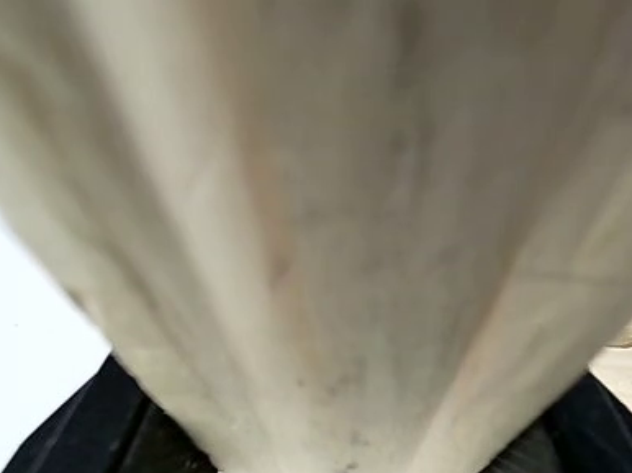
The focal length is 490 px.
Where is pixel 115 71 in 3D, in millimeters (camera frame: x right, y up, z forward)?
(-13, 11, 35)

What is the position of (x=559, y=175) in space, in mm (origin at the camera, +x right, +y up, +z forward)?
(16, 4, 32)

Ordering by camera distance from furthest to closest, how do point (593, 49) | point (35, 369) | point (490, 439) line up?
point (35, 369), point (490, 439), point (593, 49)

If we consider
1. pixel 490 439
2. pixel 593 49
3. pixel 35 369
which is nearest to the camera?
pixel 593 49

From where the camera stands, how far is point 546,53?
3.0 centimetres

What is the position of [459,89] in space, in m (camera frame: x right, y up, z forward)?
(0.009, 0.009, 0.031)

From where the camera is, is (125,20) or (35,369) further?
(35,369)

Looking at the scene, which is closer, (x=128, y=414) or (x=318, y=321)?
(x=318, y=321)

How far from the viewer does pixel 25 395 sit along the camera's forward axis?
0.277m

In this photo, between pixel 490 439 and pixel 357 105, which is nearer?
pixel 357 105

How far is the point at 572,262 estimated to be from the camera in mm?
36

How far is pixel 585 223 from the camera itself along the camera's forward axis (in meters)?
0.034

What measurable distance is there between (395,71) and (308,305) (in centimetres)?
1.9

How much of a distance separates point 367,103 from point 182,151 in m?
0.013

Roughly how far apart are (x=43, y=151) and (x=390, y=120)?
0.025m

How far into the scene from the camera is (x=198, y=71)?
0.111 feet

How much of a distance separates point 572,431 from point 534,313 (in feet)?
0.076

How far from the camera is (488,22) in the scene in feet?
0.097

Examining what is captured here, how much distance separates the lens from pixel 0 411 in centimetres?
26.9

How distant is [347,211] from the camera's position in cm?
3.5

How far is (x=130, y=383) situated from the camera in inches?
2.59

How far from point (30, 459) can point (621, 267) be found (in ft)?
0.211

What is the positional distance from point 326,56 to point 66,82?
1.8 cm
